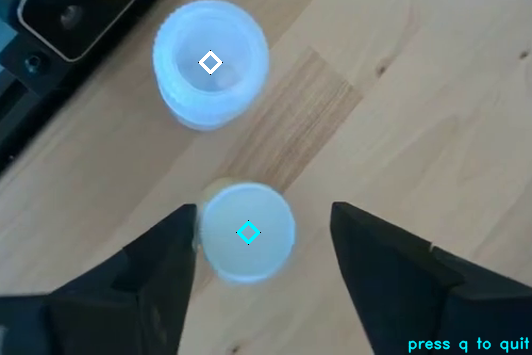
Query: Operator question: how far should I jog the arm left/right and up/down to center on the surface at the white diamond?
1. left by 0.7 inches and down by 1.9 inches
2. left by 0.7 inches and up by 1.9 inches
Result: 2
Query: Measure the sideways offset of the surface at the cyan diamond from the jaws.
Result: Left by 0.3 inches
